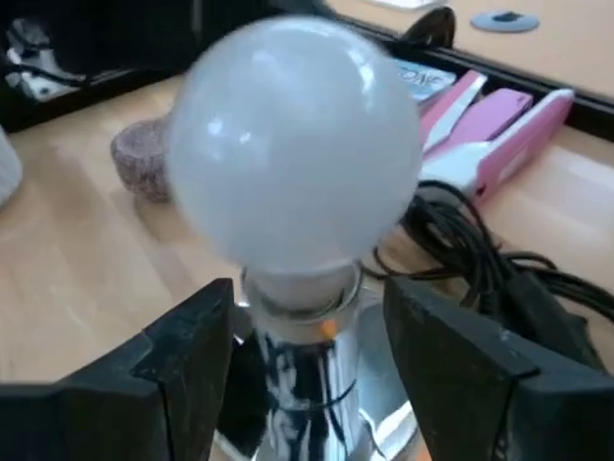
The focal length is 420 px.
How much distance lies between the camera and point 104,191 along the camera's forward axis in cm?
30.1

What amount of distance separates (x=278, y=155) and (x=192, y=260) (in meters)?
0.187

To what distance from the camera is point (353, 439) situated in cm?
15.9

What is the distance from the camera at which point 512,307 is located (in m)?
0.186

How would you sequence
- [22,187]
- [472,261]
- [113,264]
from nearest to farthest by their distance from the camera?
[472,261] < [113,264] < [22,187]

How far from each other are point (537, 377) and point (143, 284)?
0.701 feet

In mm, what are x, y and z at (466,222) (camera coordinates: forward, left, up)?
(219, -81, 4)

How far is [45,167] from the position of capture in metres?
0.330

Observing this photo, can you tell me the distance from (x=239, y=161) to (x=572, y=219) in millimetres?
247

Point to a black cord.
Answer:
(499, 288)

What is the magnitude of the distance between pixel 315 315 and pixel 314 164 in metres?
0.049

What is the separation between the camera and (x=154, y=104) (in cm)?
40.1

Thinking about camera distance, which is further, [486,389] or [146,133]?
[146,133]

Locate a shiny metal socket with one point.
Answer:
(307, 373)

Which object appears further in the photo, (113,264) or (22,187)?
(22,187)

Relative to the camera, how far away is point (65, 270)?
244 millimetres

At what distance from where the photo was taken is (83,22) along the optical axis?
11.1cm

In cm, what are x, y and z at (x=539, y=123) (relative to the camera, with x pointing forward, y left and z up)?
(28.3, -15.2, 7.0)

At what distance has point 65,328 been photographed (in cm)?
21.3
